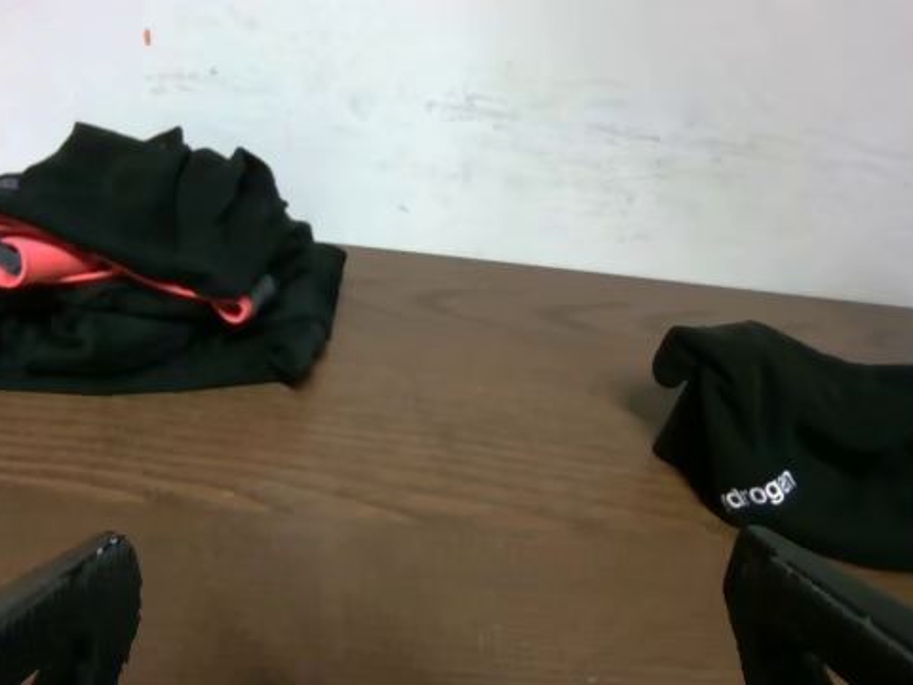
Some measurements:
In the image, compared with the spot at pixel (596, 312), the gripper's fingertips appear lower.
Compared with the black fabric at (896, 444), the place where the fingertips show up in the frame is lower.
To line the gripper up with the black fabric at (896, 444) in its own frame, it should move 26.8 cm right and 13.0 cm down.
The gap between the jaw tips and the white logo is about 30.9 cm.
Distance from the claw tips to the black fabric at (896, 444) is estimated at 36.7 cm.
